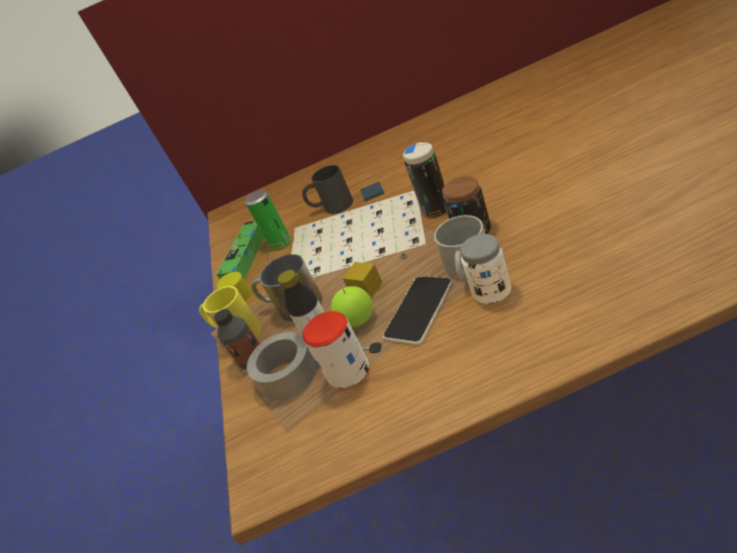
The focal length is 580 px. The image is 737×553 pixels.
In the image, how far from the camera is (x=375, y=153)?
4.972 feet

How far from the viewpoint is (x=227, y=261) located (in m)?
1.280

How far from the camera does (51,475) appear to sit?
1988 millimetres

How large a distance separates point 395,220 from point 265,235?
293 millimetres

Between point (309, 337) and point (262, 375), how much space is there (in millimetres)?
127

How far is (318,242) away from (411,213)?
0.214 metres

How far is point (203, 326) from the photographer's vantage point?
7.702 feet

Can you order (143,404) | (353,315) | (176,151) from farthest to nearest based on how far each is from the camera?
1. (143,404)
2. (176,151)
3. (353,315)

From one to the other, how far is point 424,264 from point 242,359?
37.7cm

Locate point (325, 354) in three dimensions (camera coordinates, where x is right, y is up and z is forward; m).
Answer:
(-0.066, -0.117, 0.875)

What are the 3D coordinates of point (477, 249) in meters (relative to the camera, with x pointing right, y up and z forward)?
(0.171, 0.043, 0.914)

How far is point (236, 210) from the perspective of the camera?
153.9cm

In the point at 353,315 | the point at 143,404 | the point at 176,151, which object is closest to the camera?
the point at 353,315

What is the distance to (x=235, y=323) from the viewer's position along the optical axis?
1.001 m

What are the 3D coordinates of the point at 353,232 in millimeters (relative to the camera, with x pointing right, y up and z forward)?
(-33, 97, 1267)

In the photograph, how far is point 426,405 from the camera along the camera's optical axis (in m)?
0.851

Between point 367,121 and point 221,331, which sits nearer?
point 221,331

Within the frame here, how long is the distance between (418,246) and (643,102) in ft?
1.973

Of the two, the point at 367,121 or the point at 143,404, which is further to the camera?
the point at 143,404

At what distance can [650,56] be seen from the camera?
1407mm

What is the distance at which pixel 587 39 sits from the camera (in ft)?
5.225

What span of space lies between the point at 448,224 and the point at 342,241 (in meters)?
0.287
